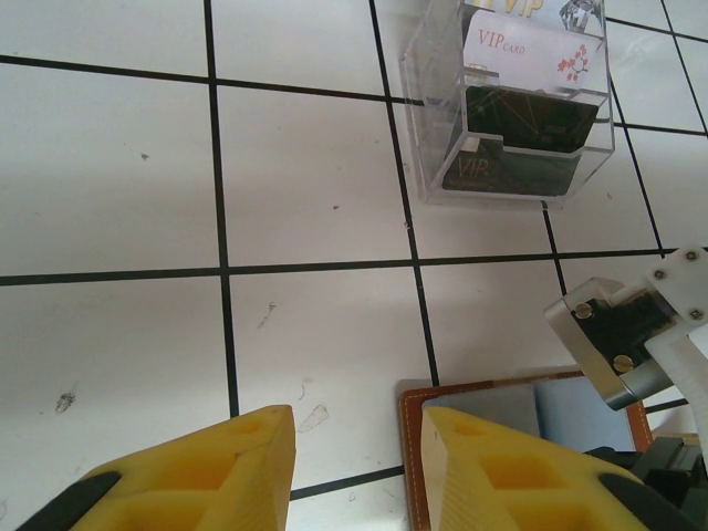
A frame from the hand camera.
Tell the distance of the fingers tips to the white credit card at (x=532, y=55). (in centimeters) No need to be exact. about 23 centimeters
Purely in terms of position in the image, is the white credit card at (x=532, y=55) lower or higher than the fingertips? higher
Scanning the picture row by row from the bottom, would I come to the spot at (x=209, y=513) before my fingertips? yes
